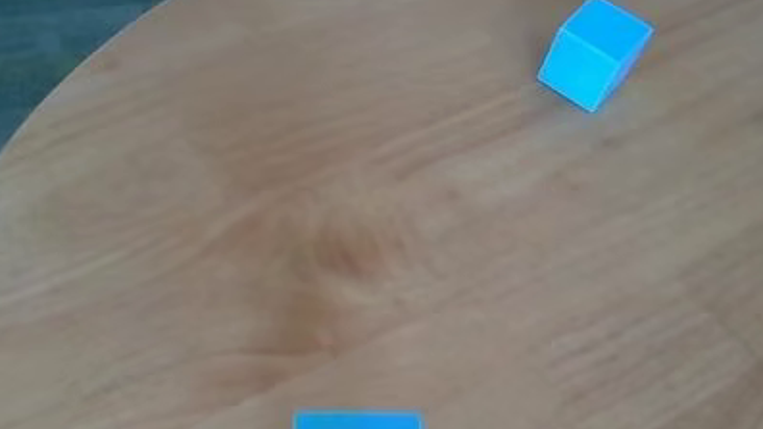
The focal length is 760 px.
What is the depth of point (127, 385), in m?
0.256
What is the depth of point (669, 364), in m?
0.277
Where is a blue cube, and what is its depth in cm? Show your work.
Position in the image: (598, 43)
Edges: (559, 29), (625, 73)
Span in the image = √((625 − 559)² + (73 − 29)²) = 79 px
Actual span ≈ 3.3 cm
Depth = focal length × actual span / span in the image = 760 × 3.3 / 79 = 31.7 cm
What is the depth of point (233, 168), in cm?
30.5
